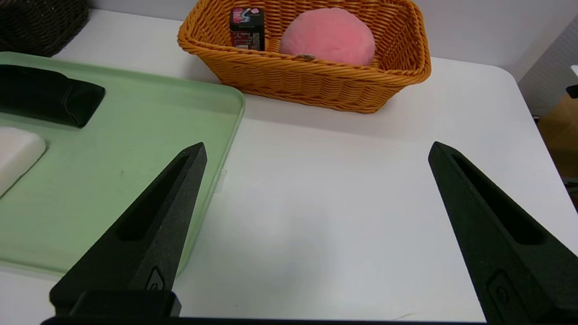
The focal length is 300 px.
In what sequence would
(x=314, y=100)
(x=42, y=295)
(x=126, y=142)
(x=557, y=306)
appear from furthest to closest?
(x=314, y=100), (x=126, y=142), (x=42, y=295), (x=557, y=306)

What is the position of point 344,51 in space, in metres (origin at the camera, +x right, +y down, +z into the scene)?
(0.061, -0.131, 0.333)

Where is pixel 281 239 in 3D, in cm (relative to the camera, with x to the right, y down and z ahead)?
(-1.0, 7.0, 28.5)

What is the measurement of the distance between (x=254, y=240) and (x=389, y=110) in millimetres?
260

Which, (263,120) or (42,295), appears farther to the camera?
(263,120)

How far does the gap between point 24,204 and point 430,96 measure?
512mm

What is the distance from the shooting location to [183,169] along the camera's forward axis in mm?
102

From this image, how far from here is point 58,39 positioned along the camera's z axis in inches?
17.10

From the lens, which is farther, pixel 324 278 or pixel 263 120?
pixel 263 120

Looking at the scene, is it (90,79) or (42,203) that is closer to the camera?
(42,203)

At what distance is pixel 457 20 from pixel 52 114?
56.2cm

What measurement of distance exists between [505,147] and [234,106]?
0.358m

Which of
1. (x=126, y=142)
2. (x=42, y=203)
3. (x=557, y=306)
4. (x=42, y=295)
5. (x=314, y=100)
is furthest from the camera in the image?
(x=314, y=100)

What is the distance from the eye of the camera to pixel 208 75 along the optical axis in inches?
16.85

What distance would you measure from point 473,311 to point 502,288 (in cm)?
22.6

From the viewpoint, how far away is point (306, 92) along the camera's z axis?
376 mm

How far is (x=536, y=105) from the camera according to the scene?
4.479 ft

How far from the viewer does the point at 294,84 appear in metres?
0.362

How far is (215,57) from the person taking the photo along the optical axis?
32.3 centimetres

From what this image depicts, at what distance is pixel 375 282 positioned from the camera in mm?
266

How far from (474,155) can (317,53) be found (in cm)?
23.4

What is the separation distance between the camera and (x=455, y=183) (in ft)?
0.342

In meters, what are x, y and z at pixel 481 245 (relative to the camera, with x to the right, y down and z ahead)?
(0.057, 0.024, 0.088)
